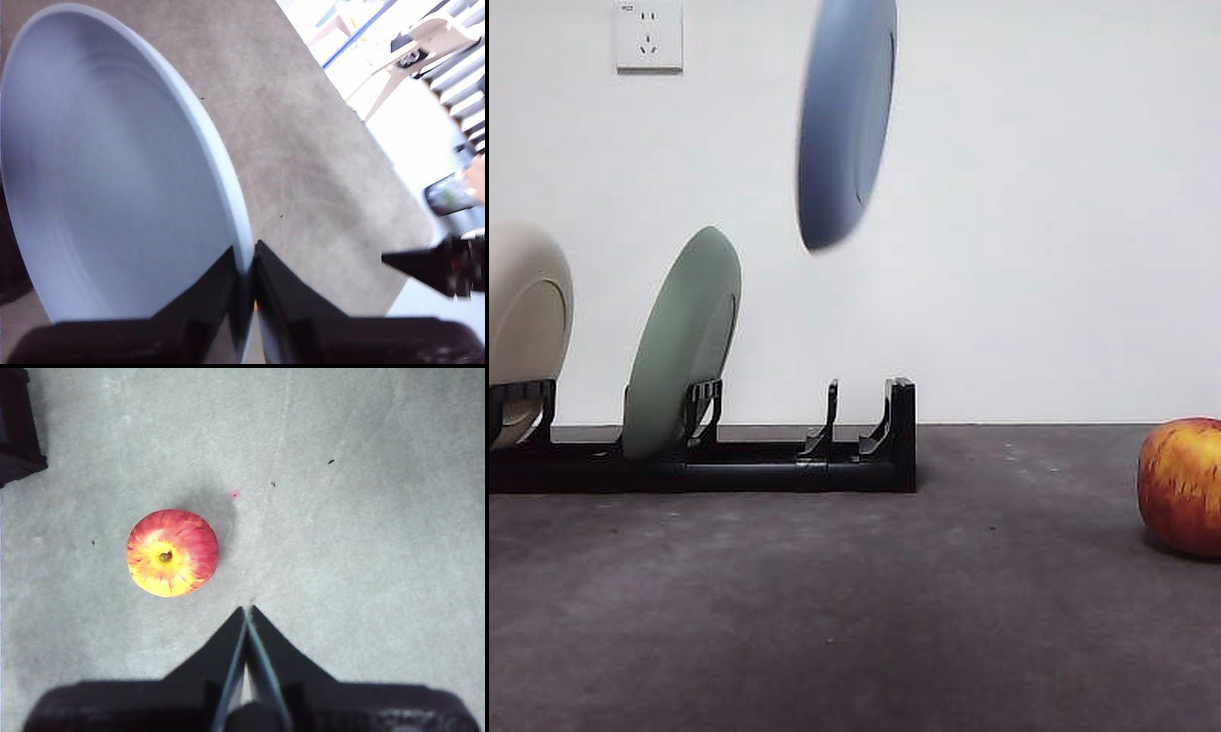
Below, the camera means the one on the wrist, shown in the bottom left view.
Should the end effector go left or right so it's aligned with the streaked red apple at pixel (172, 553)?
left
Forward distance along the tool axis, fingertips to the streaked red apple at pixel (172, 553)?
13.7cm
